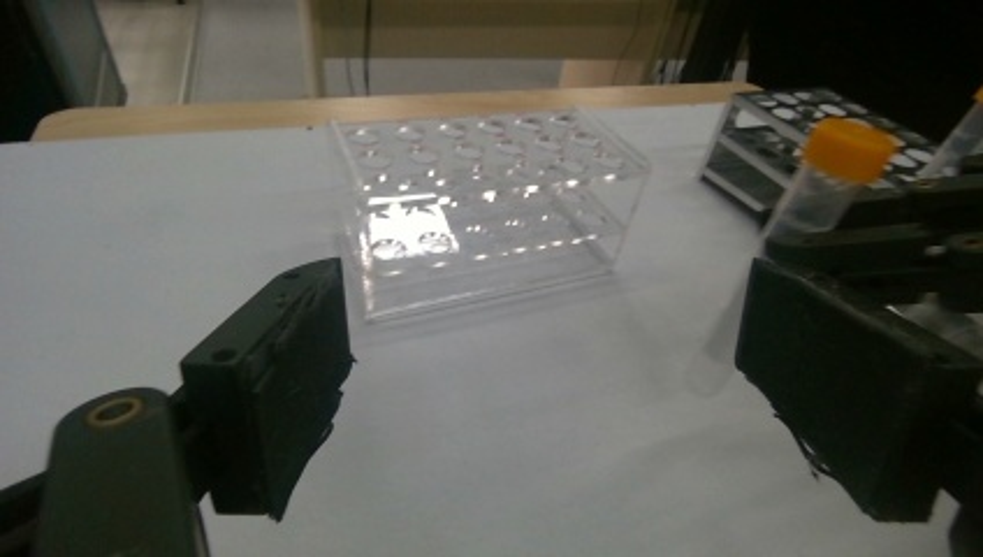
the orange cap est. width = 2 cm.
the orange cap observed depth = 13 cm.
